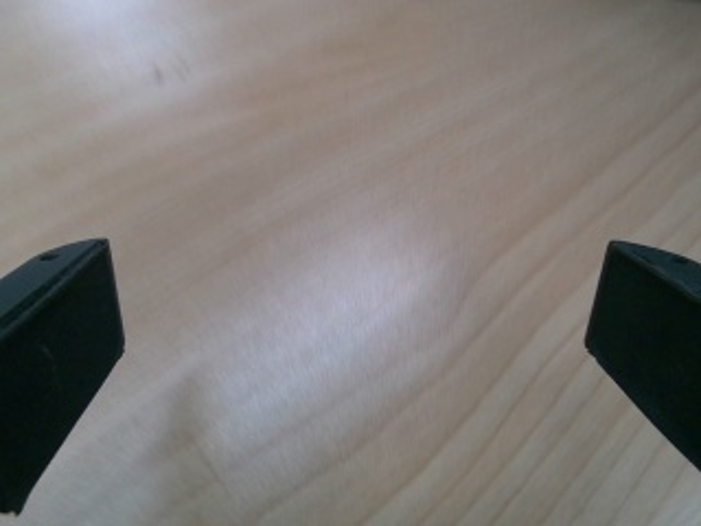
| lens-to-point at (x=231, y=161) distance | 0.163 m |
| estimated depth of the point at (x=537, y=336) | 0.144 m |
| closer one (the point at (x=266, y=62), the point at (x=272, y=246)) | the point at (x=272, y=246) |
